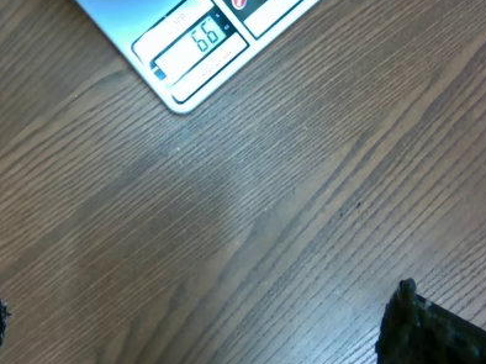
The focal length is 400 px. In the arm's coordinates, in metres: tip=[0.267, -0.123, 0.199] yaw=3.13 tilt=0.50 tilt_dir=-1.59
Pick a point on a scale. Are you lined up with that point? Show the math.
Scale: at (190, 16)
Going straight down, the gripper lands at: (196, 224)
Error right in the image ≈ -0.006 m
Error up in the image ≈ 0.150 m
Image right, in the arm's axes = (cos(yaw), sin(yaw)) = (cos(3.13), sin(3.13)) = (-1.000, 0.012)
Image up, in the arm's axes = (-sin(yaw), cos(yaw)) = (-0.012, -1.000)
Move = error right · image right + error up · image up = -0.006 · (-1.000, 0.012) + 0.150 · (-0.012, -1.000) = (0.004, -0.150) m
New position = tip + move = (0.267, -0.123) + (0.004, -0.150) = (0.271, -0.273) m
Length of the move = √(0.004² + (-0.150)²) = 0.150 m
Lined up (within 0.02 m)? 0.150 ≥ 0.02, so no
